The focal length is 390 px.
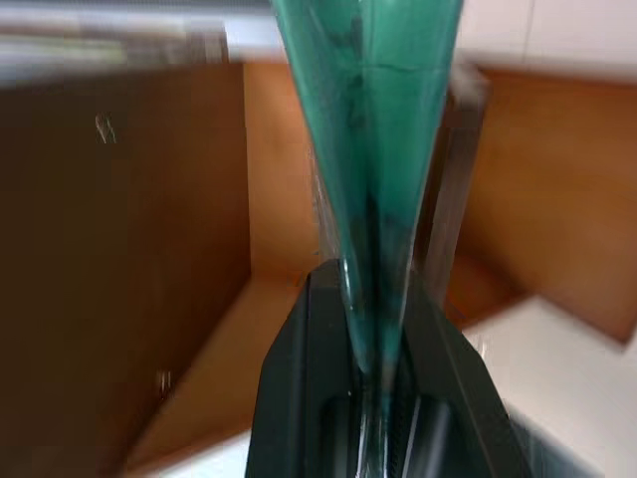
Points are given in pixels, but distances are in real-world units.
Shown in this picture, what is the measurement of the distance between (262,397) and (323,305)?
0.062 ft

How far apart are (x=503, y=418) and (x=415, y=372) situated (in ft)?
0.049

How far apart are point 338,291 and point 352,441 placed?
0.083 feet

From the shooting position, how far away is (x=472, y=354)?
2.62 inches

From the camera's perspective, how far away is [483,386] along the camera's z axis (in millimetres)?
63

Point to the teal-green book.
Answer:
(370, 149)

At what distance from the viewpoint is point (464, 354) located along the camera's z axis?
66 millimetres

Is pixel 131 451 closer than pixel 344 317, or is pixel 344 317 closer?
pixel 344 317

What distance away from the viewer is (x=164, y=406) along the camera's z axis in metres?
0.218

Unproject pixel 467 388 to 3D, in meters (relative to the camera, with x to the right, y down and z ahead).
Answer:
(0.023, 0.023, 0.061)

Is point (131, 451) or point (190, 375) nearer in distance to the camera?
point (131, 451)

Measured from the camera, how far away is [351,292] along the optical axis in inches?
2.66

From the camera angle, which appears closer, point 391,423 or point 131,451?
point 391,423

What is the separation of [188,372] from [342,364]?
0.677ft

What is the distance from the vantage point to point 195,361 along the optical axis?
0.810 ft

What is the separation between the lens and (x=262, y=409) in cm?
5.9

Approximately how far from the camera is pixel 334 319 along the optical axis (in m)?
0.068

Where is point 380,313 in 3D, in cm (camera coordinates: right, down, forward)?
(1.0, 1.2, 6.7)
